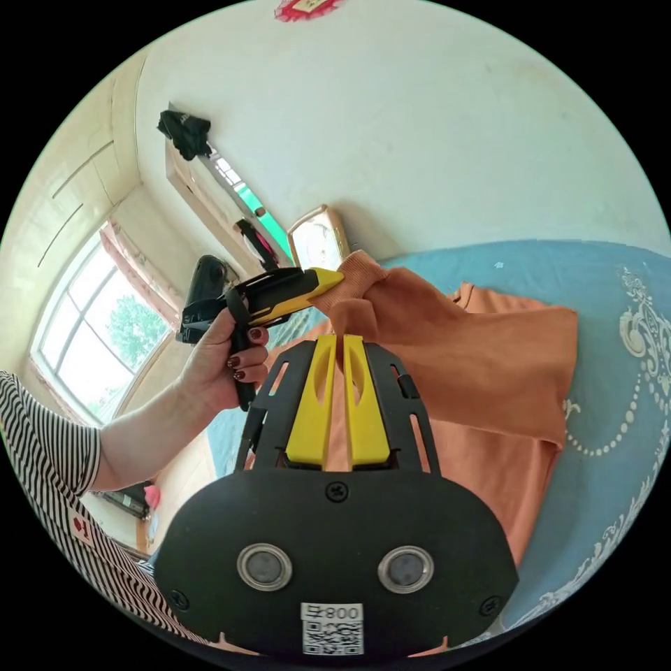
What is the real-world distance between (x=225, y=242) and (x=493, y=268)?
2.529 metres

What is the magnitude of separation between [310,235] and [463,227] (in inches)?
30.56

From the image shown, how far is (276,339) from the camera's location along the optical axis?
100.9 centimetres

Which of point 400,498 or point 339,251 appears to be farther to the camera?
point 339,251

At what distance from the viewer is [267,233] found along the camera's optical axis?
119.3cm

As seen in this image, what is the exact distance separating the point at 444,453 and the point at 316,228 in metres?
1.071

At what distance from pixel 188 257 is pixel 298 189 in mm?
2960

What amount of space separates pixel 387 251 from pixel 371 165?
41.0 cm

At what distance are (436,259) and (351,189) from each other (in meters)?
0.489

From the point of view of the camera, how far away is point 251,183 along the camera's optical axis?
96.9 cm

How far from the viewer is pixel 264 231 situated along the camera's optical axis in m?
1.180

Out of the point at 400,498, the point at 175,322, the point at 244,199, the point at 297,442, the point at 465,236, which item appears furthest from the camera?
the point at 175,322

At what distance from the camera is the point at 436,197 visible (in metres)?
0.549

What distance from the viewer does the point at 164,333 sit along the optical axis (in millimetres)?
2573

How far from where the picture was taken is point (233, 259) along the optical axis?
6.958 ft

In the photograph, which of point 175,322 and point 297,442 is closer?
point 297,442

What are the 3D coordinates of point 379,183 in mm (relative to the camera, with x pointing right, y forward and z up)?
(172, 634, 638)

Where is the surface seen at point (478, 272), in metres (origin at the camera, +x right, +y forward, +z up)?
(0.423, 0.478, 0.204)

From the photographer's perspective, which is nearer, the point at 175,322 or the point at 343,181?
the point at 343,181

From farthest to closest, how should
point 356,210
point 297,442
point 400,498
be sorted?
1. point 356,210
2. point 297,442
3. point 400,498

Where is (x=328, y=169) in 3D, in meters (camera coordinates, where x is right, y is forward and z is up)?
(-0.042, 0.692, 0.780)

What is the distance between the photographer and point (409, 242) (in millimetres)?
776

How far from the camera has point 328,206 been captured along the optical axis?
0.855 metres
